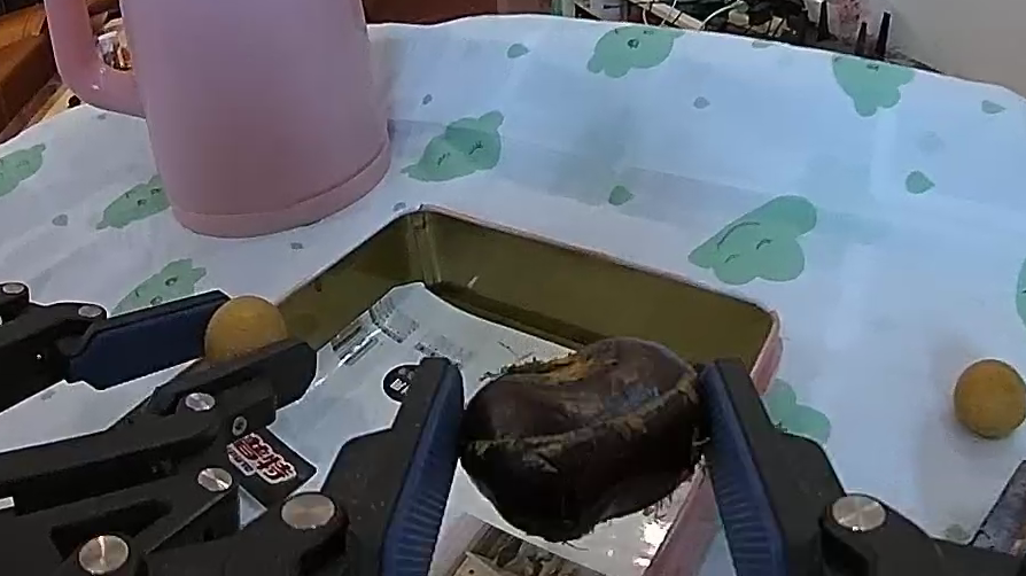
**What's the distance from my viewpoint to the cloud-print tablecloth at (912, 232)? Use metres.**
approximately 0.301 metres

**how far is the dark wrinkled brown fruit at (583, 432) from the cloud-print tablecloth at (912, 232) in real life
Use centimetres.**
approximately 25.4 centimetres

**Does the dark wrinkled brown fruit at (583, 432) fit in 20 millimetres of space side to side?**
no

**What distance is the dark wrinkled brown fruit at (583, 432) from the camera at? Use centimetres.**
approximately 10.0 centimetres

